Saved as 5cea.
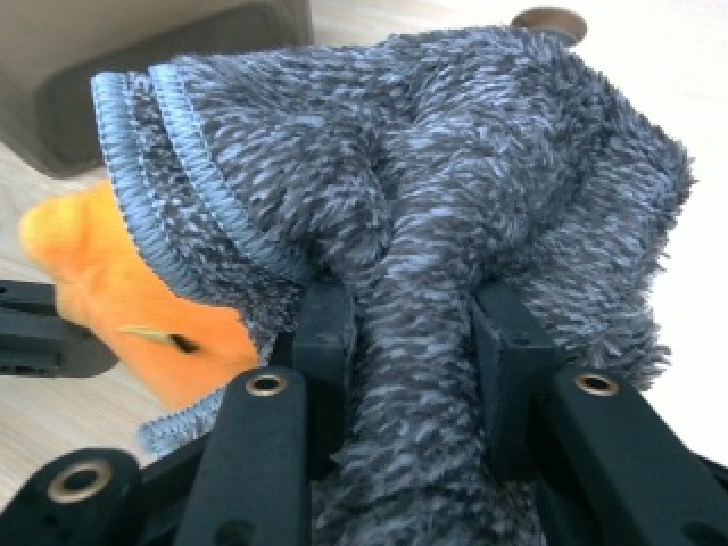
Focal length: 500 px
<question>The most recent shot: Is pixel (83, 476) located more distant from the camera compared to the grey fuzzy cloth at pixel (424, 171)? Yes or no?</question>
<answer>No.</answer>
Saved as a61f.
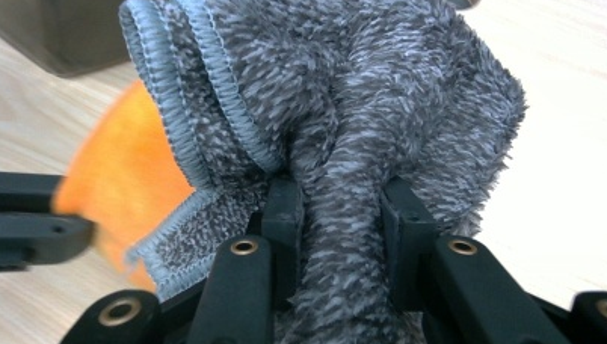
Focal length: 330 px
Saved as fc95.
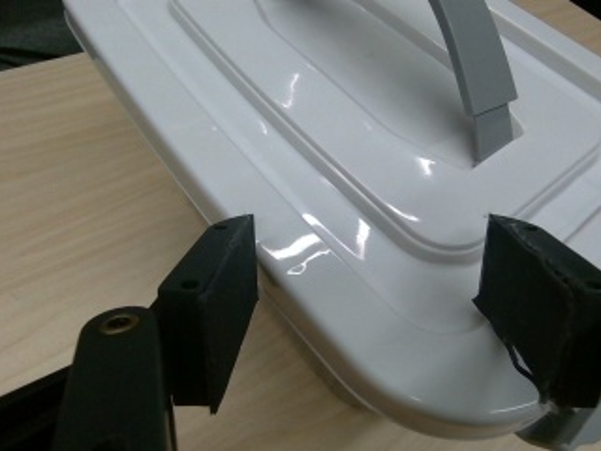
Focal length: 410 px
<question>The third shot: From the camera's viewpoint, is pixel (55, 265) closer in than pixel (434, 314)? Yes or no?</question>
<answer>No.</answer>
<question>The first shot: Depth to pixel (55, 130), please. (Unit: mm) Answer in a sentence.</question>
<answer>It's about 284mm away.</answer>
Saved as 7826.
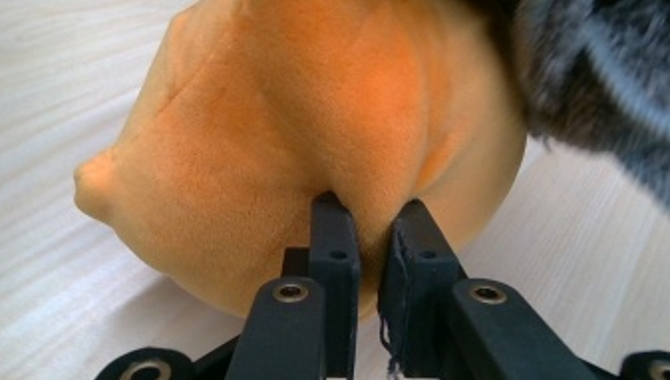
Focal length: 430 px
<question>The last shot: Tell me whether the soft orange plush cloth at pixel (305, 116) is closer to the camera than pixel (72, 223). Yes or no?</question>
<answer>Yes.</answer>
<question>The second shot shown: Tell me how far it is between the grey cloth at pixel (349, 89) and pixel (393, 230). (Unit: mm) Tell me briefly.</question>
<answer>About 40mm, straight-line.</answer>
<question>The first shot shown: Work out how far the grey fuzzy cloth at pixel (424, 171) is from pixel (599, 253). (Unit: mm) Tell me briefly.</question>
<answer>Somewhere around 43mm.</answer>
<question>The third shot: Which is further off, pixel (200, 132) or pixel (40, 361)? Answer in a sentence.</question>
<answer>That would be pixel (40, 361).</answer>
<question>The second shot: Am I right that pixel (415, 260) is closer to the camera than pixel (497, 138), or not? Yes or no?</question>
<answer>Yes.</answer>
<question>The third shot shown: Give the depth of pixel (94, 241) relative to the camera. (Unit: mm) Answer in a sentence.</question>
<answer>I'd say 260mm.</answer>
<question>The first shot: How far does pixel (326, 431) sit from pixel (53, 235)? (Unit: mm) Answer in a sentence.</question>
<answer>The distance is about 89mm.</answer>
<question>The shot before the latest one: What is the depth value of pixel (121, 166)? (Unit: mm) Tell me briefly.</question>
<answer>293mm.</answer>
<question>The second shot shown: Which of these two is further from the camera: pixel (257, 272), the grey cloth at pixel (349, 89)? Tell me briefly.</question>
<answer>Farther: the grey cloth at pixel (349, 89)</answer>
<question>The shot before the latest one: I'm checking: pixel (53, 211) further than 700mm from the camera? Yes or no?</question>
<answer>No.</answer>
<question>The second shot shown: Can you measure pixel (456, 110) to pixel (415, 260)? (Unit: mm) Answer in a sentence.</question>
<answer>The distance is about 58mm.</answer>
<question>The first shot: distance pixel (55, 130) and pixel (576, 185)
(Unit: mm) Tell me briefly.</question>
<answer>Estimated: 291mm.</answer>
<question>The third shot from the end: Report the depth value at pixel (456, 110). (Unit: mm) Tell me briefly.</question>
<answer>108mm, roughly.</answer>
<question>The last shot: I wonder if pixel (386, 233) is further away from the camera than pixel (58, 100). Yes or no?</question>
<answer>No.</answer>
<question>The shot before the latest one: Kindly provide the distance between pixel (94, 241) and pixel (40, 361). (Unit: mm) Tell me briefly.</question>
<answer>~73mm</answer>
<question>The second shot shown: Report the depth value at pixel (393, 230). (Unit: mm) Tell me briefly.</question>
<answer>About 76mm.</answer>
